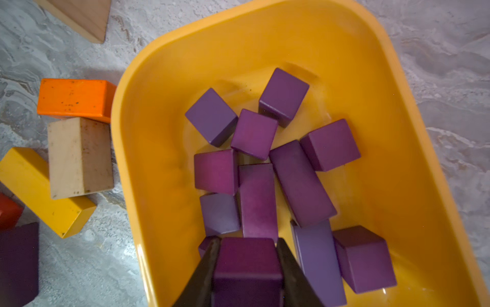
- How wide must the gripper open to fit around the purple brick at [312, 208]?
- Side to side, the width of the purple brick at [312, 208] is about 2.9 centimetres.
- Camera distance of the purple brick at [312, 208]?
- The purple brick at [312, 208] has a depth from the camera of 12.9 centimetres.
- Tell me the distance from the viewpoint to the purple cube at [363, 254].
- The purple cube at [363, 254] appears at a camera distance of 11.8 centimetres.
